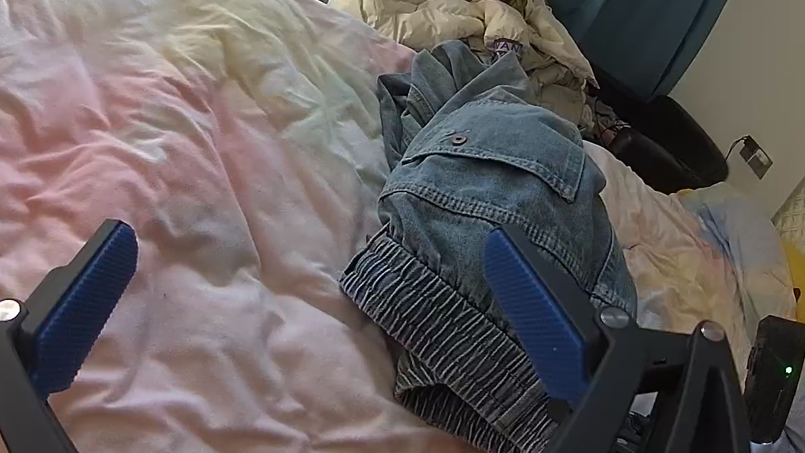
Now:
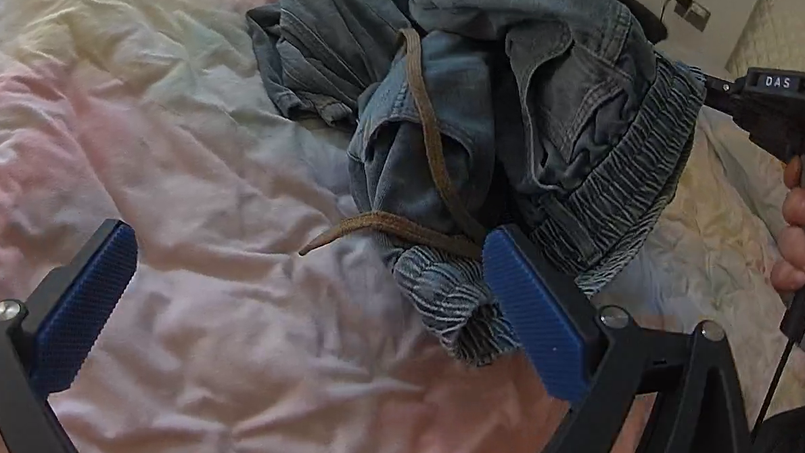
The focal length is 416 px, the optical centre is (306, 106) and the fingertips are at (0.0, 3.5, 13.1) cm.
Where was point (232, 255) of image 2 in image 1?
[340, 296]
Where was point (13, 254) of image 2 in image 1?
[151, 249]
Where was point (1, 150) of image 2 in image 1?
[149, 146]
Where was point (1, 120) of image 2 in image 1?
[151, 116]
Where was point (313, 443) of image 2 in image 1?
out of view
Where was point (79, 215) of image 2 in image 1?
[220, 230]
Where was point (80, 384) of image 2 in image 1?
[196, 379]
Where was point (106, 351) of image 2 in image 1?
[228, 354]
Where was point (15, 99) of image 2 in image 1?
[167, 101]
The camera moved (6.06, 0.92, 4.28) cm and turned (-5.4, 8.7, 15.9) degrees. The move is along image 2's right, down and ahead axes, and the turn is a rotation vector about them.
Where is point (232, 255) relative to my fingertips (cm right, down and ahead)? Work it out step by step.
Match in image 1: (340, 296)
Lens distortion: too large to triangulate
Depth ≈ 23.6 cm
Right of the camera ≈ -4.4 cm
Down from the camera ≈ 8.9 cm
Offset = (right, down, depth) − fingertips = (-4.4, 8.9, 23.6) − (0.0, 3.5, 13.1) = (-4.4, 5.4, 10.5) cm
Between the fingers? no
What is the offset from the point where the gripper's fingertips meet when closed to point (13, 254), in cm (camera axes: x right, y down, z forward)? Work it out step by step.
Match in image 1: (151, 249)
Lens distortion: too large to triangulate
Depth ≈ 17.7 cm
Right of the camera ≈ -16.2 cm
Down from the camera ≈ 8.2 cm
Offset = (right, down, depth) − fingertips = (-16.2, 8.2, 17.7) − (0.0, 3.5, 13.1) = (-16.2, 4.7, 4.6) cm
Between the fingers? no
